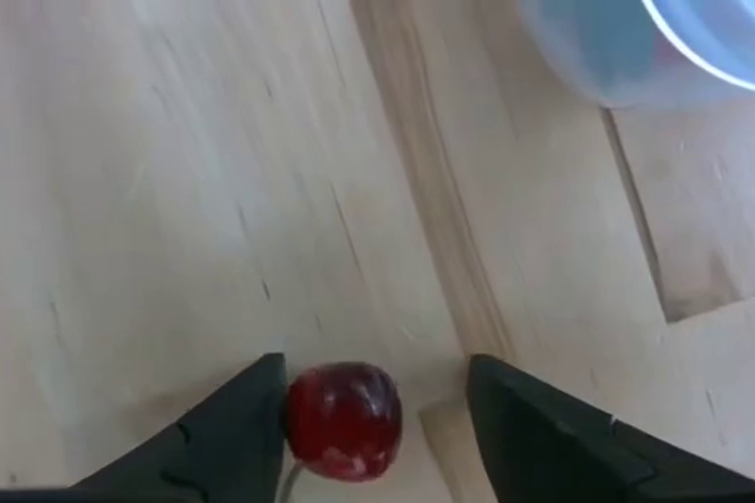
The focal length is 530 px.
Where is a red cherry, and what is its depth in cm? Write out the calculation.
Position in the image: (344, 421)
Opposite edges: (345, 362), (345, 481)
Span in pixels = 481 - 362 = 119 px
Physical span ≈ 2.2 cm
Depth = focal length * physical span / span in pixels = 530 * 2.2 / 119 = 9.8 cm
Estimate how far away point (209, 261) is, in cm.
10.9
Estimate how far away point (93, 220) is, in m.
0.11
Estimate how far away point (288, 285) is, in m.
0.11
